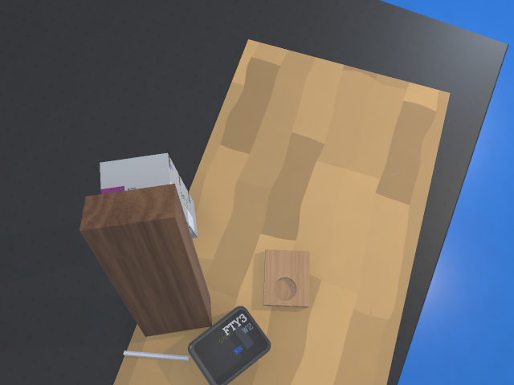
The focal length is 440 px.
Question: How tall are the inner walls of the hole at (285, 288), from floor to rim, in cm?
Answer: roughly 0.6 cm

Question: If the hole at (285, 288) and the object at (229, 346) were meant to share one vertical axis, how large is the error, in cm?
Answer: roughly 8.8 cm

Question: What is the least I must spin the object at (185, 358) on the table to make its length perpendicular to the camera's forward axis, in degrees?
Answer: roughly 4°

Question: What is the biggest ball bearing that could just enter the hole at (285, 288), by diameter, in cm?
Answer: roughly 2.6 cm

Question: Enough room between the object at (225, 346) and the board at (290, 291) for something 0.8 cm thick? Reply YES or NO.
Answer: YES

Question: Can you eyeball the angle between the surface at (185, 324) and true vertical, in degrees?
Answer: roughly 25°

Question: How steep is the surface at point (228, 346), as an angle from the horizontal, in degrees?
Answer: roughly 0°

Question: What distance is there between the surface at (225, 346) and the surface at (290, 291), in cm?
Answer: roughly 9.6 cm

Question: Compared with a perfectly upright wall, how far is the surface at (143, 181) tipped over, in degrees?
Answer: roughly 90°

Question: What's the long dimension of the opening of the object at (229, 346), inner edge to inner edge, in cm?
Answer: roughly 7.1 cm

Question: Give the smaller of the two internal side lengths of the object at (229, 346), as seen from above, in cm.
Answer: roughly 5.3 cm

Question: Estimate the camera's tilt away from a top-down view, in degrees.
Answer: roughly 18°

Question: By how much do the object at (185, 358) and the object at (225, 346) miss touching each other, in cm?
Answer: roughly 0.5 cm

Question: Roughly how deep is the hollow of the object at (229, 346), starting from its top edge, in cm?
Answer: roughly 2.3 cm

